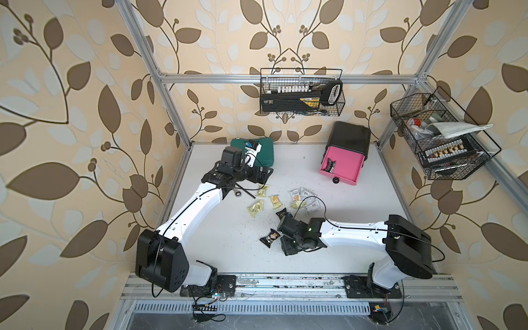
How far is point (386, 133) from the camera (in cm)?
117.8
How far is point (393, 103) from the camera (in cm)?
85.9
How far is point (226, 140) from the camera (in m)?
1.257
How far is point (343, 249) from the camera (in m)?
0.855
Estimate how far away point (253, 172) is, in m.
0.720
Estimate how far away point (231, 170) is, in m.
0.620
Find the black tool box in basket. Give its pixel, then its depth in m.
(285, 99), 0.834 m
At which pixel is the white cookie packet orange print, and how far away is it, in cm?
(295, 193), 99.3 cm
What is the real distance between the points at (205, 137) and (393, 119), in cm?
100.6
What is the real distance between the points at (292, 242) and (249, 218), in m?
0.280
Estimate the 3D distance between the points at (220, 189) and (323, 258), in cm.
54.3
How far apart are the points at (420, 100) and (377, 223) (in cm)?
76.4
